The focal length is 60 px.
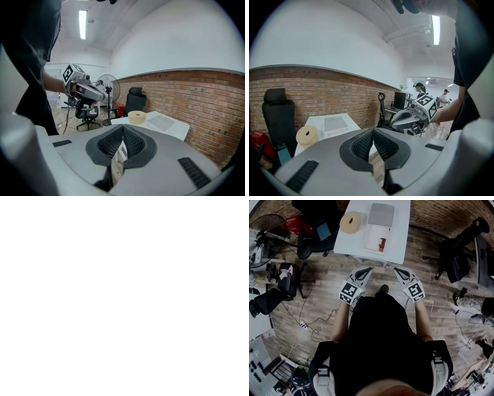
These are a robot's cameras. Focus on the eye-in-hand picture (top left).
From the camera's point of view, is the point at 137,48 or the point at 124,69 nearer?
the point at 137,48

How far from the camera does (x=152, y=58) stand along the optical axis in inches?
33.61

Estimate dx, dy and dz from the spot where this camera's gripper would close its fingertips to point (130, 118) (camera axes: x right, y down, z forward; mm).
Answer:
(87, 190, 498)

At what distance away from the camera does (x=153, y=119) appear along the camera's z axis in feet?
1.688

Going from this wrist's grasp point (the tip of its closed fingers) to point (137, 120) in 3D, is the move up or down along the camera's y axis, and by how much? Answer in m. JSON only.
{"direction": "down", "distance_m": 0.205}

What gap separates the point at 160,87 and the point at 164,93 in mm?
122

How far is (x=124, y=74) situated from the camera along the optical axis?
170.4 centimetres

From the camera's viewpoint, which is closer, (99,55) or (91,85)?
(91,85)

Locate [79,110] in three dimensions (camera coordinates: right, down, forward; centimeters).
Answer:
(-104.5, 34.0, 117.2)

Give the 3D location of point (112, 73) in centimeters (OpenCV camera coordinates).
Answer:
(-50.8, -115.6, 271.4)

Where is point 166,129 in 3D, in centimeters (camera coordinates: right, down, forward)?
(33.8, 25.2, 34.8)

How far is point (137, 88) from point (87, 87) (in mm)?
1114

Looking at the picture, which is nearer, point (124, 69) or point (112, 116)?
point (124, 69)

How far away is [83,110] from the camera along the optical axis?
42.50 inches

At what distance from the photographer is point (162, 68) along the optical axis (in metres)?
0.727

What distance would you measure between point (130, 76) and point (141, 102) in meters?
0.794

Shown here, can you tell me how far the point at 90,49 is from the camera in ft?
7.522

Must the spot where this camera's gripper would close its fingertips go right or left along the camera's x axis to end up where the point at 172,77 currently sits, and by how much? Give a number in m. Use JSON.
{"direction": "right", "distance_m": 0.775}

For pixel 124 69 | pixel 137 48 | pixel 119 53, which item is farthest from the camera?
pixel 119 53

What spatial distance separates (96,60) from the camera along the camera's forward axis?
256.2 cm

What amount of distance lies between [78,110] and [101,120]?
0.939 metres

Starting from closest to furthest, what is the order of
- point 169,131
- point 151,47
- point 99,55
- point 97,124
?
point 169,131
point 151,47
point 97,124
point 99,55

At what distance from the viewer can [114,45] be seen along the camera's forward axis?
90.01 inches

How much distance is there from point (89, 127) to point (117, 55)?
2.836 m

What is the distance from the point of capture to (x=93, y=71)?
260.2 centimetres

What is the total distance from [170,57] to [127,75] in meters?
1.109

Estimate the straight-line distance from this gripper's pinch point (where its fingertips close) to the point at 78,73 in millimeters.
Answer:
212
